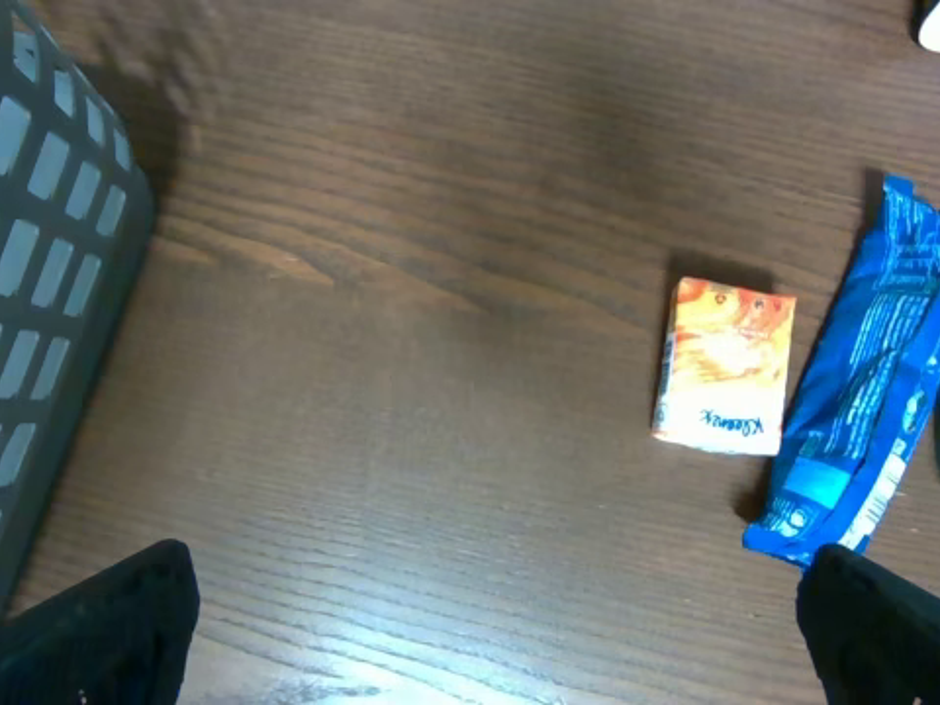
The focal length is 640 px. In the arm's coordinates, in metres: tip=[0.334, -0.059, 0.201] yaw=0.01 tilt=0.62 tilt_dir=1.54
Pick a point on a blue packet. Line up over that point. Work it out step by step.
Blue packet: pixel (866, 392)
Spot straight below the gripper: (477, 499)
Offset right in the picture ~ 0.175 m
Offset up in the picture ~ 0.050 m
Picture right, in the arm's axes = (cos(yaw), sin(yaw)) = (cos(0.01), sin(0.01)) = (1.000, 0.010)
Picture up, in the arm's axes = (-sin(yaw), cos(yaw)) = (-0.010, 1.000)
Move = offset right * picture right + offset up * picture up = 0.175 * (1.000, 0.010) + 0.050 * (-0.010, 1.000) = (0.174, 0.052) m
New position = tip + move = (0.334, -0.059) + (0.174, 0.052) = (0.508, -0.007) m
Distance to move = sqrt(0.174**2 + 0.052**2) = 0.182 m
Lined up before the move (within 0.02 m)? 0.182 >= 0.02, so no
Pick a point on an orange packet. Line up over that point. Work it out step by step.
Orange packet: pixel (727, 349)
Spot straight below the gripper: (477, 499)
Offset right in the picture ~ 0.112 m
Offset up in the picture ~ 0.069 m
Picture right, in the arm's axes = (cos(yaw), sin(yaw)) = (cos(0.01), sin(0.01)) = (1.000, 0.010)
Picture up, in the arm's axes = (-sin(yaw), cos(yaw)) = (-0.010, 1.000)
Move = offset right * picture right + offset up * picture up = 0.112 * (1.000, 0.010) + 0.069 * (-0.010, 1.000) = (0.111, 0.070) m
New position = tip + move = (0.334, -0.059) + (0.111, 0.070) = (0.445, 0.011) m
Distance to move = sqrt(0.111**2 + 0.070**2) = 0.131 m
Lined up before the move (within 0.02 m)? 0.131 >= 0.02, so no
